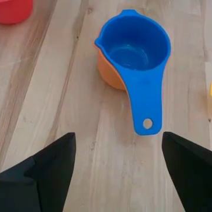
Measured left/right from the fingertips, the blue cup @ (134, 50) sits 4 cm right.
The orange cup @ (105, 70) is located 12 cm from the end effector's fingertips.
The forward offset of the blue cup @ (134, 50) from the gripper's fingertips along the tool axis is 17 cm.
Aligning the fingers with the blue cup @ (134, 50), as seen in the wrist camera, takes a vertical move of 4 cm up.
